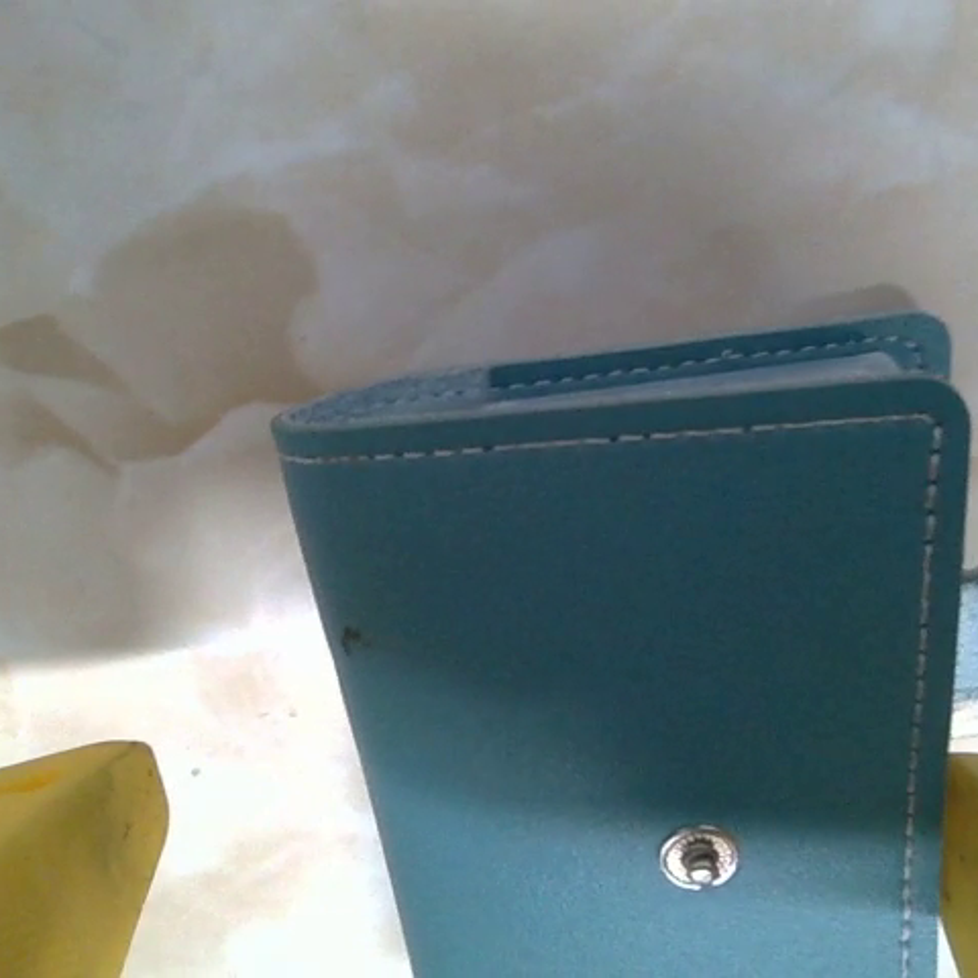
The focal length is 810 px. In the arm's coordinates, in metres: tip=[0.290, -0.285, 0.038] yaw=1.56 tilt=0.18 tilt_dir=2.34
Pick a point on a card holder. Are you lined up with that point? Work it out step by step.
Card holder: pixel (636, 591)
Spot straight below the gripper: (541, 788)
Error right in the image ≈ 0.009 m
Error up in the image ≈ 0.028 m
Image right, in the arm's axes = (cos(yaw), sin(yaw)) = (cos(1.56), sin(1.56)) = (0.011, 1.000)
Image up, in the arm's axes = (-sin(yaw), cos(yaw)) = (-1.000, 0.011)
Move = error right · image right + error up · image up = 0.009 · (0.011, 1.000) + 0.028 · (-1.000, 0.011) = (-0.028, 0.009) m
Goal = tip + move = (0.290, -0.285) + (-0.028, 0.009) = (0.262, -0.276) m
Distance to move = √((-0.028)² + 0.009²) = 0.029 m
Lined up (within 0.02 m)? 0.029 ≥ 0.02, so no
